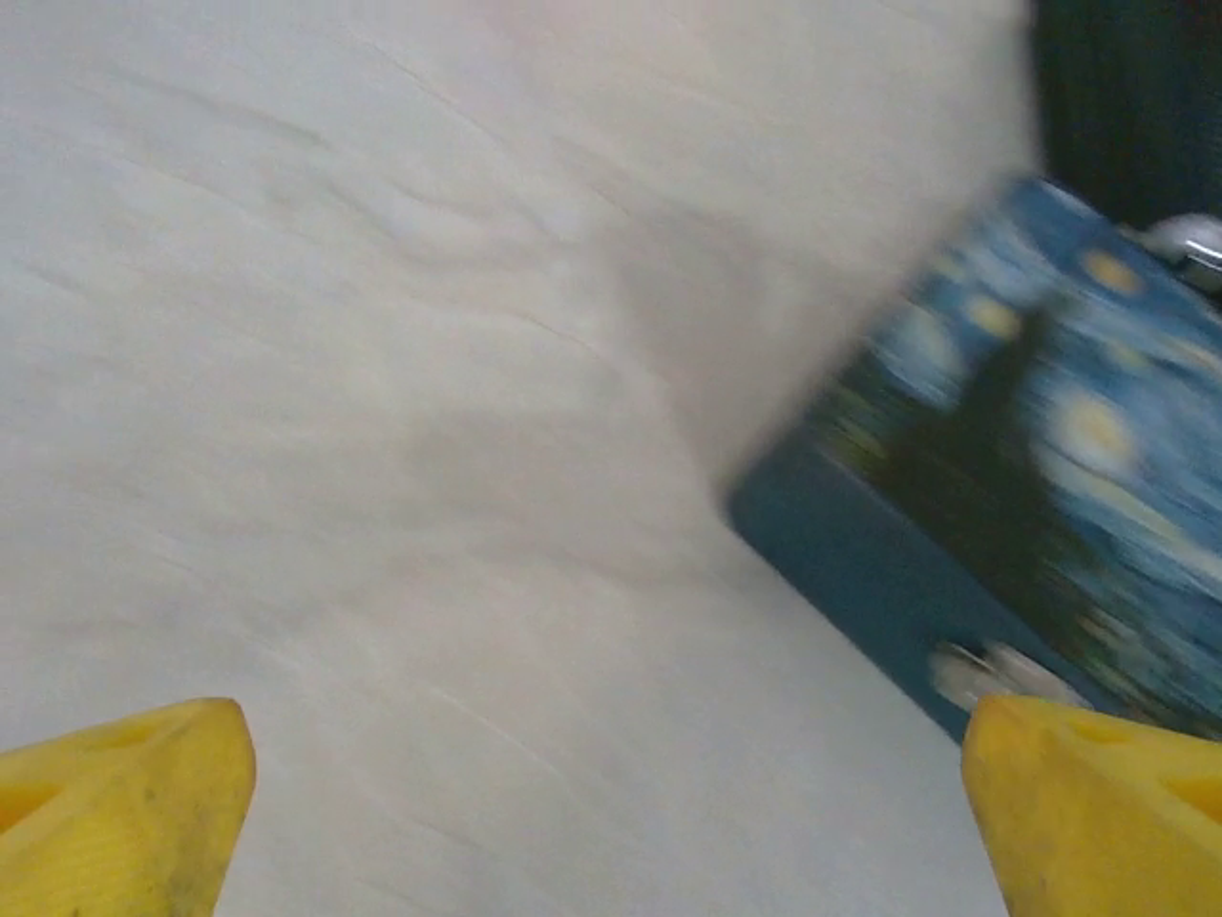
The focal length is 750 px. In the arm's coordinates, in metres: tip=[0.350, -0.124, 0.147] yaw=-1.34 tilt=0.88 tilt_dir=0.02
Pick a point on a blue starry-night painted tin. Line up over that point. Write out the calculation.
Blue starry-night painted tin: pixel (1032, 497)
Going straight down, the gripper lands at: (488, 764)
Gap right in the image ≈ 0.121 m
Gap up in the image ≈ 0.059 m
Image right, in the arm's axes = (cos(yaw), sin(yaw)) = (cos(-1.34), sin(-1.34)) = (0.229, -0.973)
Image up, in the arm's axes = (-sin(yaw), cos(yaw)) = (0.973, 0.229)
Move = gap right × image right + gap up × image up = 0.121 × (0.229, -0.973) + 0.059 × (0.973, 0.229) = (0.085, -0.104) m
New position = tip + move = (0.350, -0.124) + (0.085, -0.104) = (0.435, -0.228) m
Distance to move = √(0.085² + (-0.104)²) = 0.134 m
Lined up already (within 0.02 m)? 0.134 ≥ 0.02, so no
